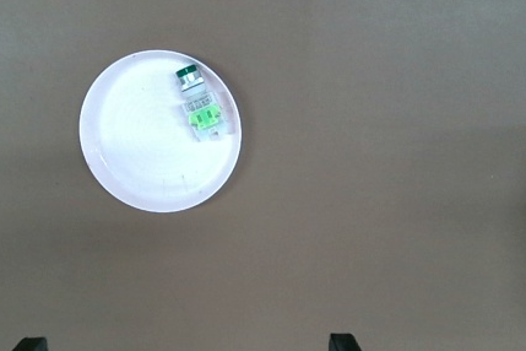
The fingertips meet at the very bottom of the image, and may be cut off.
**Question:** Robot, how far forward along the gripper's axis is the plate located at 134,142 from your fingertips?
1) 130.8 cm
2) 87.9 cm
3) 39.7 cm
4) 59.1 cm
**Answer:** 3)

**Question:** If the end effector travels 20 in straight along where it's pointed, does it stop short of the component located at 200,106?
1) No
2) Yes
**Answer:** 1)

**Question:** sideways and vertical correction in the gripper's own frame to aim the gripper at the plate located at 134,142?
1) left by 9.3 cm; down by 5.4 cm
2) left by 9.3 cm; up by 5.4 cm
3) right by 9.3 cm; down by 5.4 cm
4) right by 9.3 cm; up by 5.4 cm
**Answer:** 2)

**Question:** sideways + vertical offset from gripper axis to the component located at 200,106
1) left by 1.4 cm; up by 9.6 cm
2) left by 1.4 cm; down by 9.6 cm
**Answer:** 1)

